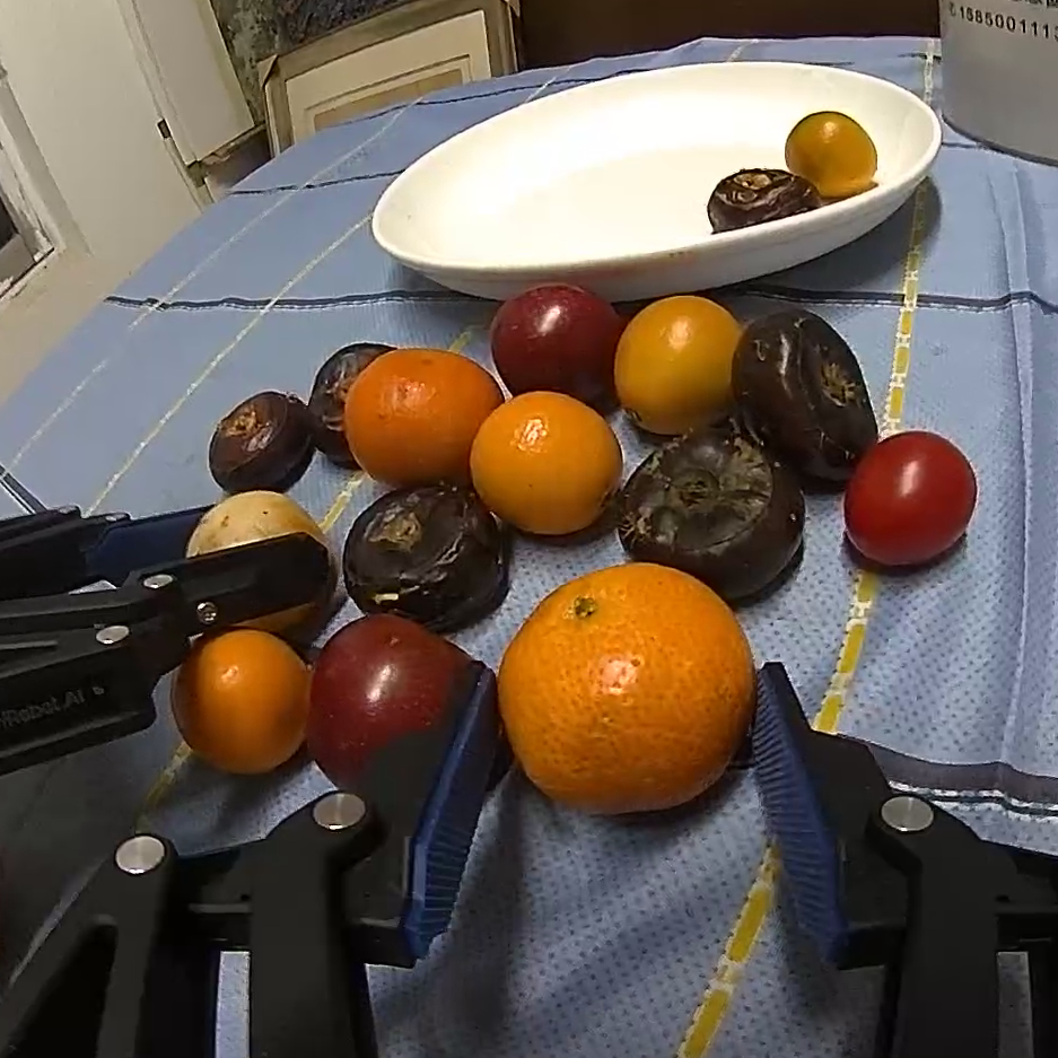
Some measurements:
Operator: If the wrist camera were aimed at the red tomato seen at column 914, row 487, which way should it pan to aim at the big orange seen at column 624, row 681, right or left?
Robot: left
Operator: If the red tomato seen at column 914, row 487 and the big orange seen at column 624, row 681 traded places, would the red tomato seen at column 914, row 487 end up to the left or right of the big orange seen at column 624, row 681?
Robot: left
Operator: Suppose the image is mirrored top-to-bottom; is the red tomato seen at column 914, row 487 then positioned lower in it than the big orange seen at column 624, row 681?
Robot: yes
